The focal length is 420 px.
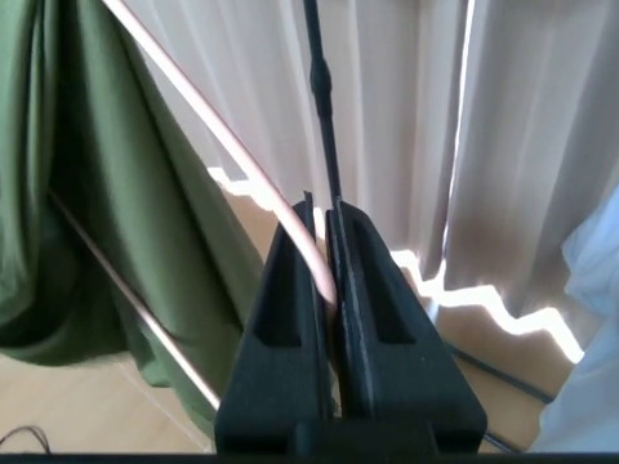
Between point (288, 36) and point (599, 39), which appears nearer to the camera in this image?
point (599, 39)

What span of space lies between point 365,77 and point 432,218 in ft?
1.40

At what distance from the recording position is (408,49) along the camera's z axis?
2.457 feet

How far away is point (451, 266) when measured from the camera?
119.7 centimetres

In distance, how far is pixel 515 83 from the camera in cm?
70.6

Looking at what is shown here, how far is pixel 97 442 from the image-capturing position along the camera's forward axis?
1140mm

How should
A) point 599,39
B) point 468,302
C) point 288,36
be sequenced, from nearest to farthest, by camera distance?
point 599,39 < point 288,36 < point 468,302

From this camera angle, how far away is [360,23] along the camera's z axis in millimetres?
750

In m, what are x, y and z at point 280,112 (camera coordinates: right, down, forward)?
(-0.077, -0.313, 1.094)

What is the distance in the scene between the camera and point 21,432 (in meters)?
1.20

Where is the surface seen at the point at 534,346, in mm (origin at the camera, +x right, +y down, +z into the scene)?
(586, 297, 1106)

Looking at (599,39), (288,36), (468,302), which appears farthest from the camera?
(468,302)

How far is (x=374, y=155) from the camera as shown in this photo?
100.8 cm

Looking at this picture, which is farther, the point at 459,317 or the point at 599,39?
the point at 459,317

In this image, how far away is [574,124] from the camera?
0.70m

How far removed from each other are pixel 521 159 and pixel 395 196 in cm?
33.8

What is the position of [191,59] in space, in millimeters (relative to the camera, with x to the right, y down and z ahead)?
(-313, -457, 1092)

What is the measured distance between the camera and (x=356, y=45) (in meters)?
0.79

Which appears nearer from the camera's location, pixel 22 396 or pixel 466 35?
pixel 466 35

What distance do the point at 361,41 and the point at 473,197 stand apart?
42.8cm

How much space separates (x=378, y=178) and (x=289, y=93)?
0.31 m

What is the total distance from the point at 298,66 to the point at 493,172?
0.48 m

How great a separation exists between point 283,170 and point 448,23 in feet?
2.33
